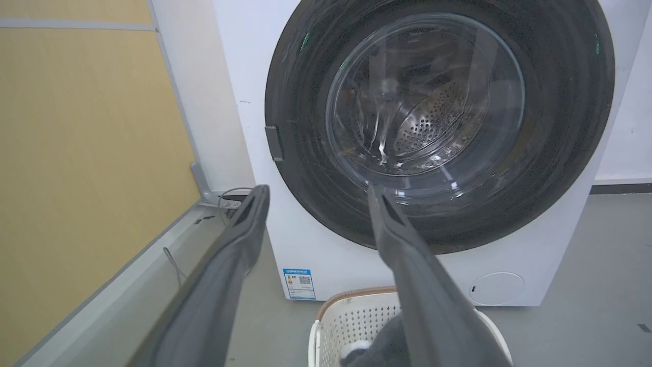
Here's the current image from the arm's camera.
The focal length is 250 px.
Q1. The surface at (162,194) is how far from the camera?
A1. 96.0 cm

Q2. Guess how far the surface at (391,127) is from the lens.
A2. 47.2 cm

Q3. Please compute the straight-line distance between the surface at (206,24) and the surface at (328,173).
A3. 84.3 cm

